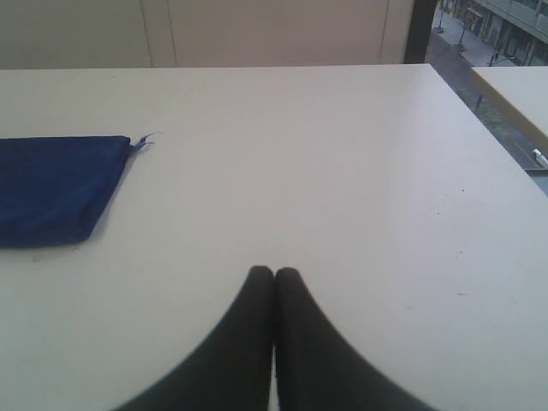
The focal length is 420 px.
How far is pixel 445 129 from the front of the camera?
52.1cm

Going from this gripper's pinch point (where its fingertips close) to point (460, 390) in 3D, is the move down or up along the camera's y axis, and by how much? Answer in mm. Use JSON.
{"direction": "down", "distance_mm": 91}

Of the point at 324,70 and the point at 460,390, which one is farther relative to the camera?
the point at 324,70

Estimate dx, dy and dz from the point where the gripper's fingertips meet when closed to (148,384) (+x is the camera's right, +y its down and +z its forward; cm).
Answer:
(-7.7, 9.2, 14.5)

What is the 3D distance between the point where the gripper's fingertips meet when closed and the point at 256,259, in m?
0.23

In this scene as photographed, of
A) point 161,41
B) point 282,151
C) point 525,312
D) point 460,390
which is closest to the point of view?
point 460,390

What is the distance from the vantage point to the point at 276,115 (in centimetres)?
56.5

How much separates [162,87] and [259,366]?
627 millimetres

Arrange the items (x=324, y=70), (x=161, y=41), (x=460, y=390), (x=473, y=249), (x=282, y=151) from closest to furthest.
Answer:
1. (x=460, y=390)
2. (x=473, y=249)
3. (x=282, y=151)
4. (x=324, y=70)
5. (x=161, y=41)

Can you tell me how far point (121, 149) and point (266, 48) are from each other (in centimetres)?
48.3

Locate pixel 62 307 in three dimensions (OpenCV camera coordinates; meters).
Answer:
(-0.156, 0.090, 0.315)

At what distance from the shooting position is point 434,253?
350 mm

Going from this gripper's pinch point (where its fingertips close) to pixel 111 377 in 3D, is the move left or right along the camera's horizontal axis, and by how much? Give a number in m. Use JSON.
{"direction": "left", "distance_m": 0.102}

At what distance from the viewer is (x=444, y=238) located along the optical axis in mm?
364

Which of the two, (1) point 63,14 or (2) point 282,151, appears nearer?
(2) point 282,151

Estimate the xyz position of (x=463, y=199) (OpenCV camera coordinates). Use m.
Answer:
(0.183, 0.012, 0.408)

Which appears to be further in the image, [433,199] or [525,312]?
[433,199]

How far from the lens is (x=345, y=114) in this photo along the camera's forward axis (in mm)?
563

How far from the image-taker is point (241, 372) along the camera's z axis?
0.07 m

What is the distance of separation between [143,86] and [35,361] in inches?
18.37

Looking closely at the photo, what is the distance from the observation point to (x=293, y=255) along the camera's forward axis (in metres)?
0.35

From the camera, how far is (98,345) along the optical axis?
289mm

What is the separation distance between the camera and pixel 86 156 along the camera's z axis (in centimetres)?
46.2

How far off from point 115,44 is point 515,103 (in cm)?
72.1

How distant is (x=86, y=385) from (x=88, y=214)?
0.532 ft

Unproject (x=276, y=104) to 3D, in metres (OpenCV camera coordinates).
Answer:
(0.004, -0.115, 0.593)

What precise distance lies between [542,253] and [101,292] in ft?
1.16
